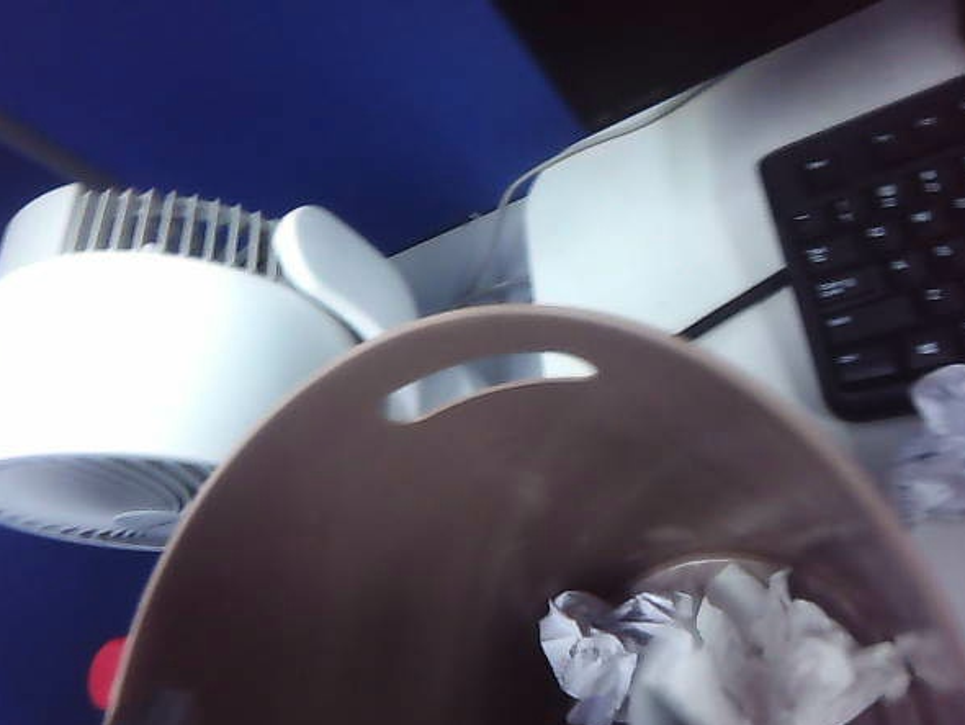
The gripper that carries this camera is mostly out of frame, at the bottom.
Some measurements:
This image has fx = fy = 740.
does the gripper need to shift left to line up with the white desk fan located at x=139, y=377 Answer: yes
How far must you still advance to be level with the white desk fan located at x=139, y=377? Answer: roughly 21.6 centimetres
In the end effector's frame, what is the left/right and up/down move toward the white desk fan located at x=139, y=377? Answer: left 13.8 centimetres, down 6.8 centimetres
